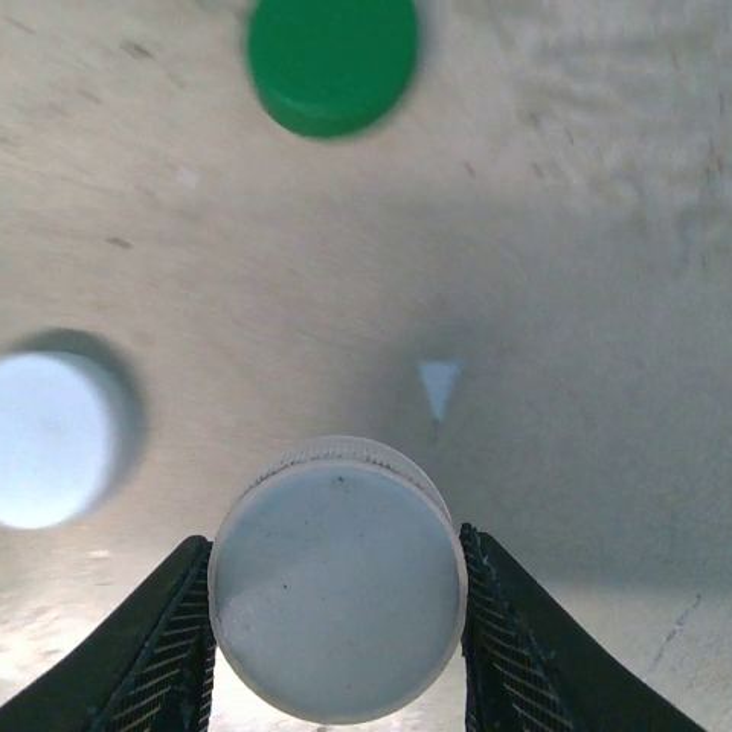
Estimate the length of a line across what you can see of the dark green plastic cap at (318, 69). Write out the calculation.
True size ≈ 3.7 cm
Opposite edges: (247, 69), (415, 69)
Size in the image = 415 − 247 = 168 px
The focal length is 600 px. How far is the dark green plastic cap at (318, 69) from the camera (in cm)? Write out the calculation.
Depth = focal length × true size / size in the image = 600 × 3.7 / 168 = 13.2 cm
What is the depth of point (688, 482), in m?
0.13
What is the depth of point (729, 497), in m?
0.13
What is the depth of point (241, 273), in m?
0.14
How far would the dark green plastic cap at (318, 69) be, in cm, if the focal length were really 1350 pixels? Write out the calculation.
Depth = focal length × true size / size in the image = 1350 × 3.7 / 168 = 29.7 cm
